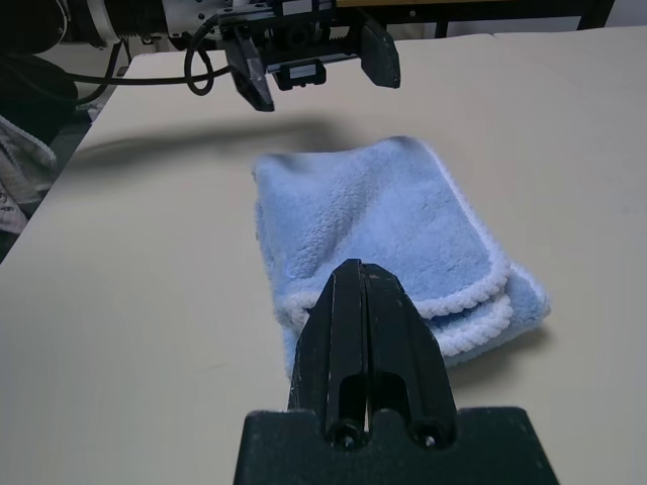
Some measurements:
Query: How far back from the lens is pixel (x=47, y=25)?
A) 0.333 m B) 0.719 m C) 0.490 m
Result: A)
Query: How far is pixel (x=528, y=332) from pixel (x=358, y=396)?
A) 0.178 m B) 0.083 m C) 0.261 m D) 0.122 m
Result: A)
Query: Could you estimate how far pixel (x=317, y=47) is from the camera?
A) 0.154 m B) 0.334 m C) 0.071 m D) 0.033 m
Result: B)
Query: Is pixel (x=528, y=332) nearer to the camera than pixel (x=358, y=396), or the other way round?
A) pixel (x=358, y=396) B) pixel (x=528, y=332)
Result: A)
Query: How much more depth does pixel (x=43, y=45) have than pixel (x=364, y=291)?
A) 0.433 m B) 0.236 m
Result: B)
